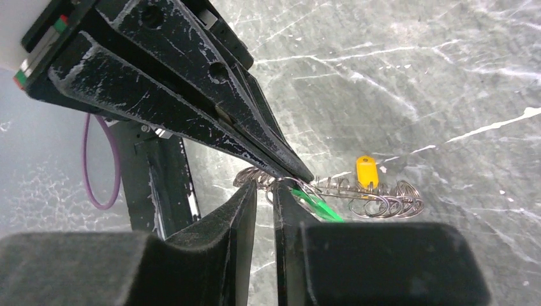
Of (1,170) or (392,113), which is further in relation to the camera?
(1,170)

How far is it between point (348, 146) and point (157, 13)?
28.8cm

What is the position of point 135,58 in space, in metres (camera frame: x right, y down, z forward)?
(-0.053, -0.035, 0.104)

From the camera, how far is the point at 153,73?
0.357 feet

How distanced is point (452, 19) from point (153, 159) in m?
0.443

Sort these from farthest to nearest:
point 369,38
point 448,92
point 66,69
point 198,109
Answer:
point 369,38
point 448,92
point 198,109
point 66,69

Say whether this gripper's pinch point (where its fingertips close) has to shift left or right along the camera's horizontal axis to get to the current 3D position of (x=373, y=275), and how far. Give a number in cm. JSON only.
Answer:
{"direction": "right", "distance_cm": 1.6}

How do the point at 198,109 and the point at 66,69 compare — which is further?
the point at 198,109

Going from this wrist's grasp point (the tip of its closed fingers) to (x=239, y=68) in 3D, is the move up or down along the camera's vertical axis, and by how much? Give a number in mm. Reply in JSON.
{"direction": "up", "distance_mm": 67}

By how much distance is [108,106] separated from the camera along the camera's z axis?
0.339 feet

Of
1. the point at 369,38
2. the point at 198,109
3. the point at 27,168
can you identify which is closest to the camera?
the point at 198,109

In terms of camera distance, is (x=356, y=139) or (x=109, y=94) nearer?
(x=109, y=94)

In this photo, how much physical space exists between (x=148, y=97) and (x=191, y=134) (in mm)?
25

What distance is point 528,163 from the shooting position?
11.43 inches

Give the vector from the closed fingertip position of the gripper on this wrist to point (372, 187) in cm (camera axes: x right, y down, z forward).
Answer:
(12.1, 2.3, 17.9)

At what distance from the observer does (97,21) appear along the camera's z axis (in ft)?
0.307

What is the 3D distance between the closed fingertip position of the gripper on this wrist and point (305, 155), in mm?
217

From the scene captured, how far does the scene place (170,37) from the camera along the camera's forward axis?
0.328 feet

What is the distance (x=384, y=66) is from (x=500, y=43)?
0.124 m

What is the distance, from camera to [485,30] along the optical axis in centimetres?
31.4

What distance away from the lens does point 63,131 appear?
0.488 m

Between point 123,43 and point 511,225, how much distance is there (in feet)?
1.239

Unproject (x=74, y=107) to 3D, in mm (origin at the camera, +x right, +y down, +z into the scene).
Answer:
(-83, -18, 113)

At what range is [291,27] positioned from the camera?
38.3 centimetres

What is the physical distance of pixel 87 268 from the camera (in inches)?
1.21

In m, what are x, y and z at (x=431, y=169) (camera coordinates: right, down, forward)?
(0.179, 0.020, 0.316)

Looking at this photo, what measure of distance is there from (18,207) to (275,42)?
55.2 centimetres
